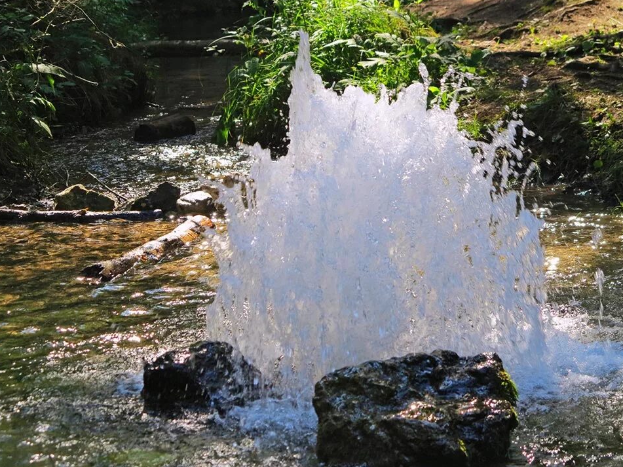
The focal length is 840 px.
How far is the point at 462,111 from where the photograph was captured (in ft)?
31.0

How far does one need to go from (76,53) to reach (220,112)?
7.39 feet

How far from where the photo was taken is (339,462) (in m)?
3.38

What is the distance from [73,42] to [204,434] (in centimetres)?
855

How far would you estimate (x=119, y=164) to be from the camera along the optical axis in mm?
9813

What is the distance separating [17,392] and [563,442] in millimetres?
2591

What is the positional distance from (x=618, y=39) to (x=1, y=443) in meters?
8.51

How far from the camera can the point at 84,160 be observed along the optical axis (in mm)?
10003

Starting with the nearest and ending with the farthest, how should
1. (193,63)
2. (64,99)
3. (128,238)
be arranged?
(128,238) → (64,99) → (193,63)

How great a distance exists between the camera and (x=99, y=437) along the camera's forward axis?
3694 mm

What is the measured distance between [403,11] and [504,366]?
730 centimetres

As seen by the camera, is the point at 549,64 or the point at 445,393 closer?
the point at 445,393

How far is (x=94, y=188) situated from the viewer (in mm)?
8812

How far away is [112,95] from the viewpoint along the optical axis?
12.1m

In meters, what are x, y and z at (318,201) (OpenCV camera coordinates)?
(0.04, -0.17, 4.45)

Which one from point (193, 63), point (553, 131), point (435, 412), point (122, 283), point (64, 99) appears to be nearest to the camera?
point (435, 412)

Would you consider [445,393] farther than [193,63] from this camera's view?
No

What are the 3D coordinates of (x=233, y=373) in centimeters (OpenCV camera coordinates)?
(-38, 69, 416)

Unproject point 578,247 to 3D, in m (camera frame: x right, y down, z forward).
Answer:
(1.99, 0.11, 6.30)

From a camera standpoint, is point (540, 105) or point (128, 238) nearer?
point (128, 238)

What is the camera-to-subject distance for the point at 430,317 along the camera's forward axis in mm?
4499

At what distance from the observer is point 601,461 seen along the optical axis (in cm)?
337

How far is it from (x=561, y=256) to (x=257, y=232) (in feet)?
8.68
